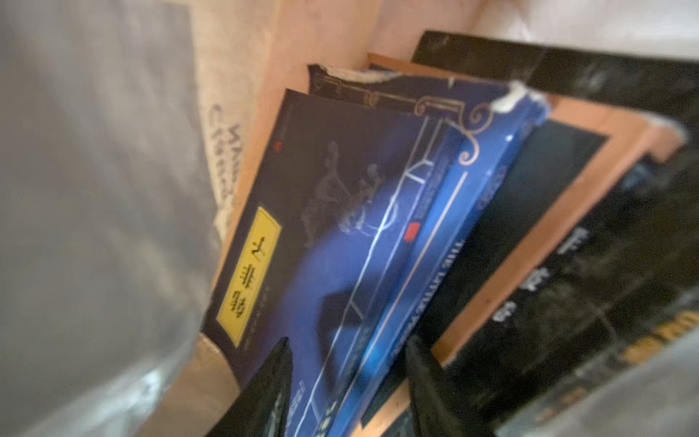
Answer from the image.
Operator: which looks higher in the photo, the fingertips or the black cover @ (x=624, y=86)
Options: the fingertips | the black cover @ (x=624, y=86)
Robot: the black cover @ (x=624, y=86)
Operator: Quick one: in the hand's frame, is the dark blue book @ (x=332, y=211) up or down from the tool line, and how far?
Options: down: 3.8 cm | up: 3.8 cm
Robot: up: 3.8 cm
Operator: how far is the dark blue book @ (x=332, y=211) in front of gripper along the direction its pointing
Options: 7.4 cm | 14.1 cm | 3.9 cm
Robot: 3.9 cm
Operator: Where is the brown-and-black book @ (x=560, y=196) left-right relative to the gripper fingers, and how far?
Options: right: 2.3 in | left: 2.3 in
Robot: right: 2.3 in
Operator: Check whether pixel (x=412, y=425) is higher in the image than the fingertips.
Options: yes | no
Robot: no
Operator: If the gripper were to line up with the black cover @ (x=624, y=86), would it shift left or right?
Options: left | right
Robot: right
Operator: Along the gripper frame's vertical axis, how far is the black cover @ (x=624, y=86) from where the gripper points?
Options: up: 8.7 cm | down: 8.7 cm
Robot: up: 8.7 cm
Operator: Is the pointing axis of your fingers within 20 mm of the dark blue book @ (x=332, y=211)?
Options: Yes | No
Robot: No
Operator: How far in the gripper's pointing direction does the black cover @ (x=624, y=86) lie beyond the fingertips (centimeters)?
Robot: 1.8 cm
